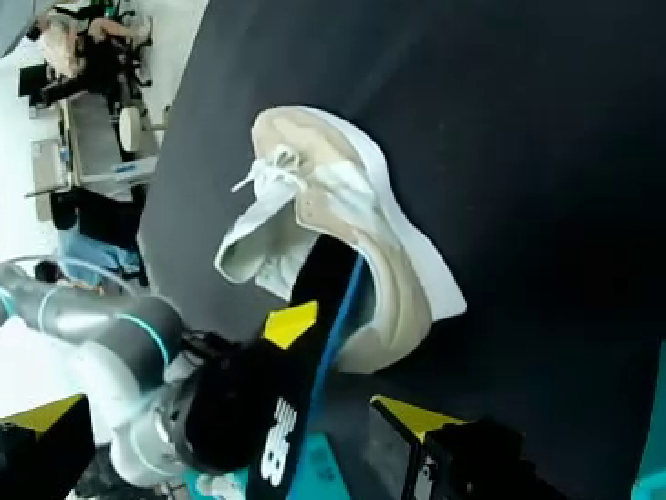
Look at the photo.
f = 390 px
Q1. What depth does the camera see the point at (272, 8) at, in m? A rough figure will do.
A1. About 0.41 metres.

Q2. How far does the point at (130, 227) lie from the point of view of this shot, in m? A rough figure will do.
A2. Maybe 2.15 metres.

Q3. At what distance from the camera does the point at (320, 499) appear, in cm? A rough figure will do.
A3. 44 centimetres, roughly.

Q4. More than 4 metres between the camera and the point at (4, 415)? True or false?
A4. False.

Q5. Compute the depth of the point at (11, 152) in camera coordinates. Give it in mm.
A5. About 2878 millimetres from the camera.

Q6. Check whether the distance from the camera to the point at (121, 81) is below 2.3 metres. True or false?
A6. False.

